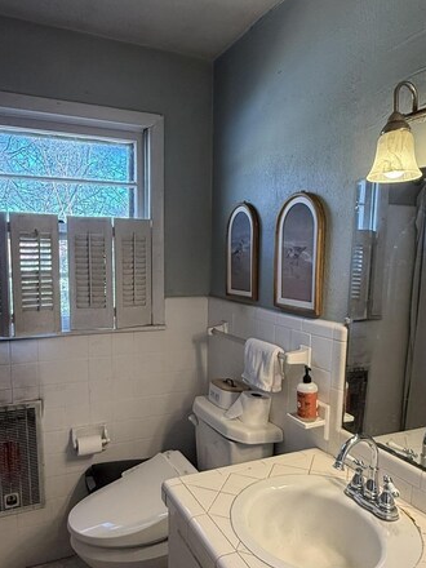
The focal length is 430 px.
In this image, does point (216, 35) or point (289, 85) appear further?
point (216, 35)

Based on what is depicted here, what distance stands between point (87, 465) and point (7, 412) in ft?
1.47

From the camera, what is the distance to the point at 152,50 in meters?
2.00

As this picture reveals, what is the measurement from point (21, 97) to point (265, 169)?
3.34ft

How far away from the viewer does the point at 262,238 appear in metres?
1.76

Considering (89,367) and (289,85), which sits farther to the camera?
(89,367)

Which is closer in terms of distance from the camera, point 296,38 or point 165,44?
point 296,38

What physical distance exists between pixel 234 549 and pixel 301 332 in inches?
30.9

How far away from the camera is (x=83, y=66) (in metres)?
1.88

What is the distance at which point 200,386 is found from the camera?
2184 mm

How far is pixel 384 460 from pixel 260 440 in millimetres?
486

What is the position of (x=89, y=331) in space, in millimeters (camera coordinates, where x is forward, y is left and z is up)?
(1895, 551, -221)

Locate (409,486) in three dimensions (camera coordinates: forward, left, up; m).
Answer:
(1.06, -0.49, -0.51)

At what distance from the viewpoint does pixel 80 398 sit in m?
1.91

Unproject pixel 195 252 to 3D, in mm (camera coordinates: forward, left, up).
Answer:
(2132, 88, 141)

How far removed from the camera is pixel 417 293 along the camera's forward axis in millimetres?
1144

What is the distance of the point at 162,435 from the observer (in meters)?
2.10

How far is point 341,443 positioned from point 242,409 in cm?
40

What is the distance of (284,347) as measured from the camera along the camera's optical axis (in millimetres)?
1584

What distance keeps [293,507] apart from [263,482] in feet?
0.34

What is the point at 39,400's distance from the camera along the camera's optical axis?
1828 millimetres
